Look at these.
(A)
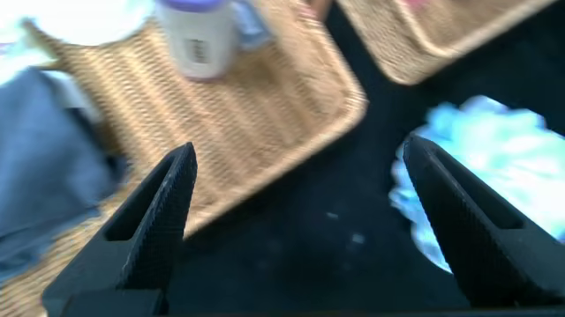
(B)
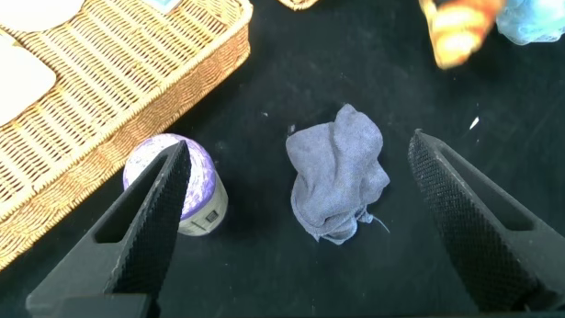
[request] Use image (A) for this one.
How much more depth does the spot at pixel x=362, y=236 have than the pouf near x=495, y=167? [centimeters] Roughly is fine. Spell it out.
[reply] six centimetres
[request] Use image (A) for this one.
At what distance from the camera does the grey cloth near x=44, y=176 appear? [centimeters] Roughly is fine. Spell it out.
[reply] twenty centimetres
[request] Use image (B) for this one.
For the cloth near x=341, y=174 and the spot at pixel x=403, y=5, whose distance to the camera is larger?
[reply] the spot at pixel x=403, y=5
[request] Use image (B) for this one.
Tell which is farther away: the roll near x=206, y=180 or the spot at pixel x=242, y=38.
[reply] the spot at pixel x=242, y=38
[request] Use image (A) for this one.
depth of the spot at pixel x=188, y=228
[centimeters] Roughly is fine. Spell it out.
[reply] twenty centimetres
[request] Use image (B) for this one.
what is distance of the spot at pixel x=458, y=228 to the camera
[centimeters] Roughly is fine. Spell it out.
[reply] nine centimetres
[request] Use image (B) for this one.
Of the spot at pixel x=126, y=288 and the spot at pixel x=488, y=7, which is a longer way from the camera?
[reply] the spot at pixel x=488, y=7
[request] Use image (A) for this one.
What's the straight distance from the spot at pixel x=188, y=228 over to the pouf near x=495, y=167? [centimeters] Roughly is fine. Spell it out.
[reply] twenty-four centimetres
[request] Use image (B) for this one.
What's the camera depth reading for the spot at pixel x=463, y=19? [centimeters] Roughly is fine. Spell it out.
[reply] twenty-eight centimetres
